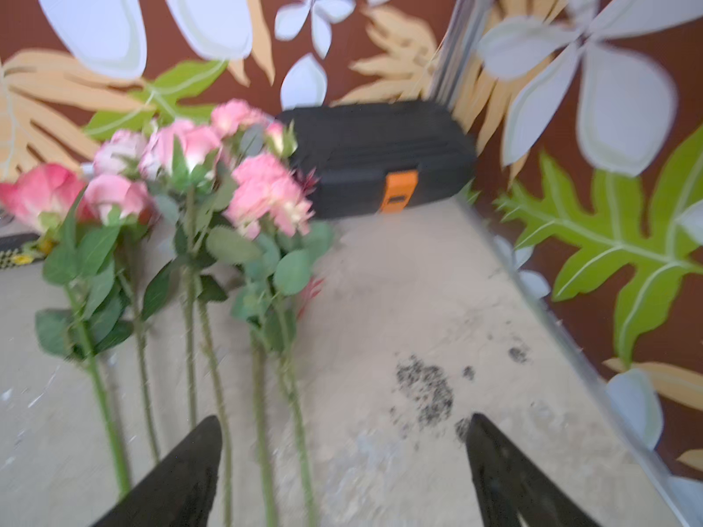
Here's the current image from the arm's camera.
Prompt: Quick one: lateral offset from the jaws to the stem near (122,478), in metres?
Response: Left 0.157 metres

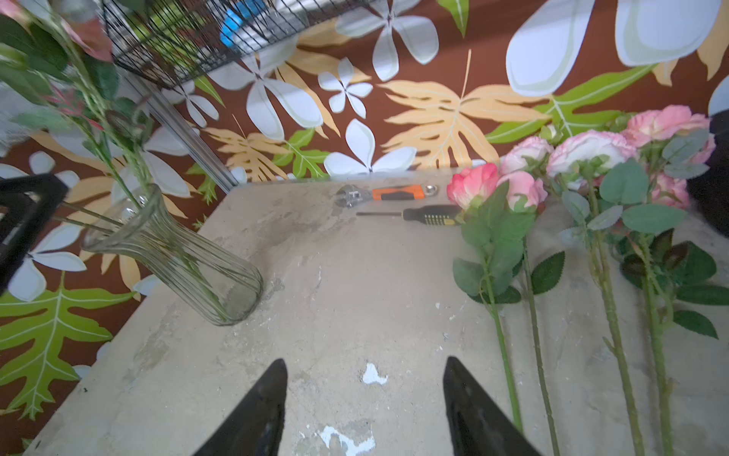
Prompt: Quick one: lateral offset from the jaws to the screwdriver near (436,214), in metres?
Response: Right 0.106 metres

